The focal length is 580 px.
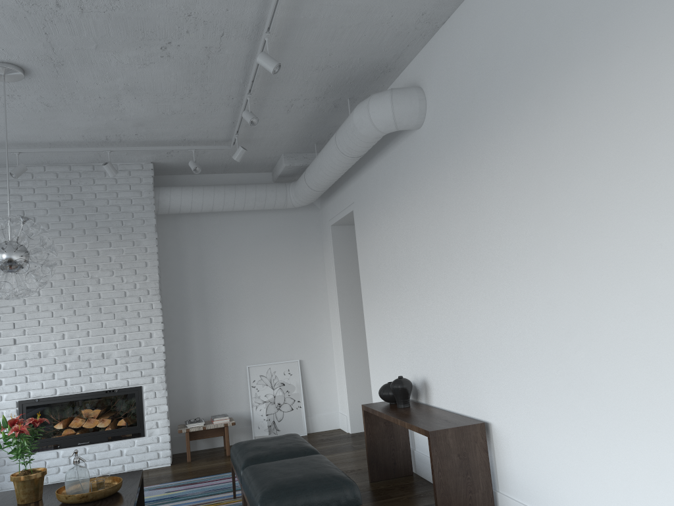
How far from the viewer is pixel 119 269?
6.15 metres

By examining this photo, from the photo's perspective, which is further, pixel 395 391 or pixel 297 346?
pixel 297 346

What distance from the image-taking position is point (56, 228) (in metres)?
6.03

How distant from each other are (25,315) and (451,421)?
4.42 meters

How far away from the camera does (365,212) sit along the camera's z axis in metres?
5.71

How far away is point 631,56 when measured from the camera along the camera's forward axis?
7.79ft

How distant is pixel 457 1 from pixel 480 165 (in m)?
1.04

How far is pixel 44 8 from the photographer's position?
10.7 ft

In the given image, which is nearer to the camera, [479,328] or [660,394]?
[660,394]

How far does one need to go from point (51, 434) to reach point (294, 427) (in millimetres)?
2597

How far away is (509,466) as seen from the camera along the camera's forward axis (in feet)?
11.4

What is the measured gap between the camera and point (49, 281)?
5.96 meters

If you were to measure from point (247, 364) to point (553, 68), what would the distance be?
512 centimetres

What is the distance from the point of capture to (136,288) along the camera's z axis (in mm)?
6170

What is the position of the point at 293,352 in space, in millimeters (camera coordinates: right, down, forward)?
(-524, 1213, 7101)

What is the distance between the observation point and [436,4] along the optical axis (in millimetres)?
3645

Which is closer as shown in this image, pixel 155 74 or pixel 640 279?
pixel 640 279

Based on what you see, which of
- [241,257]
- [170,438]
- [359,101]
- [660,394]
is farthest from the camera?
[241,257]

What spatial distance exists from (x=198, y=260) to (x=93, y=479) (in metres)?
3.43

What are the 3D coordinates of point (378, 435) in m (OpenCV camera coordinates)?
(0.34, 1.50, 4.79)

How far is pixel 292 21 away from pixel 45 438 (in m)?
4.69

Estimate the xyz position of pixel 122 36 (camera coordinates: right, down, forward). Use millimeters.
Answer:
(-1345, -1353, 3653)

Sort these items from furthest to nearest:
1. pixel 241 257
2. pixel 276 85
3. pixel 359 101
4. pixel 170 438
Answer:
1. pixel 241 257
2. pixel 170 438
3. pixel 359 101
4. pixel 276 85
